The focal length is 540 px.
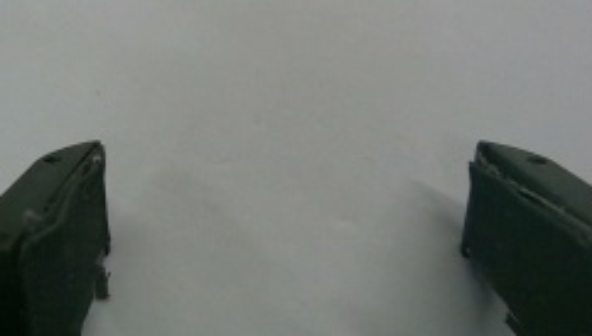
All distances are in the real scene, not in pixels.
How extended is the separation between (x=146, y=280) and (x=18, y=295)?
4.7cm

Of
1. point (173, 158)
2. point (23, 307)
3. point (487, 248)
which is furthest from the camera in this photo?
point (173, 158)

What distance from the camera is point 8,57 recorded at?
126mm

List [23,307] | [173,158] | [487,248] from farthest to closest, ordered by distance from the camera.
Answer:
[173,158] → [487,248] → [23,307]

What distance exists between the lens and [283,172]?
0.120m

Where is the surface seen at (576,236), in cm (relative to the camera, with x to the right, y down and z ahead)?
(3.5, 0.9, 7.1)

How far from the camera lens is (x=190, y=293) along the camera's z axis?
0.349 feet

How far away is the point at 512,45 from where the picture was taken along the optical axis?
0.467 feet

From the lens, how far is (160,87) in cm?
12.6

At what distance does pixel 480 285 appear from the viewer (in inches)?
4.47

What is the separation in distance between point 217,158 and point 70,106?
3.8 cm

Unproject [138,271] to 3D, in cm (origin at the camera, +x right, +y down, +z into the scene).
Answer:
(-3.2, 2.1, 10.7)

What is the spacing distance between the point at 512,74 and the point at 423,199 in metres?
0.044

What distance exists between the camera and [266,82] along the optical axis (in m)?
0.130

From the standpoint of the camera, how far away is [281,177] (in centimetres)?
11.9

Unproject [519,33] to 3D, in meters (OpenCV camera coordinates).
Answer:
(0.058, -0.036, 0.145)

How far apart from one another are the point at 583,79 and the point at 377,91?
0.173 feet

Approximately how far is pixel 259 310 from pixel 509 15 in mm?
102

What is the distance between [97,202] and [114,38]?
6.2 centimetres

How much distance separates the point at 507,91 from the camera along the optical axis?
13.6 cm

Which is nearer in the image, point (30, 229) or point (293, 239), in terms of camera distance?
point (30, 229)

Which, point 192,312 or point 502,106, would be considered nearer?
point 192,312

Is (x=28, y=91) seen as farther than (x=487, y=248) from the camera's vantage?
Yes
